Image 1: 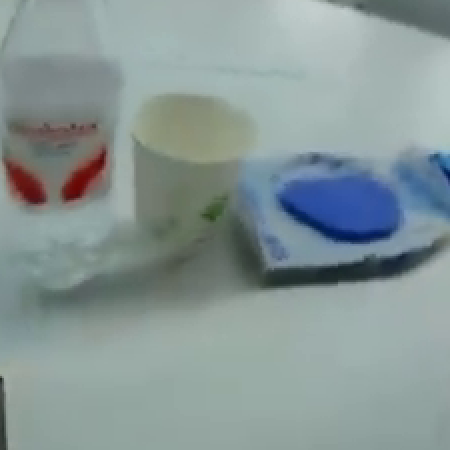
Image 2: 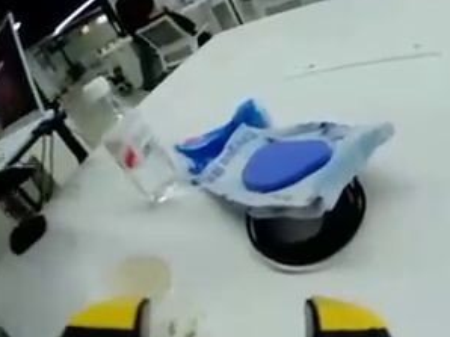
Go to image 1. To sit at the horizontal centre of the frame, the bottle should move right.
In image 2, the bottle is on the left.
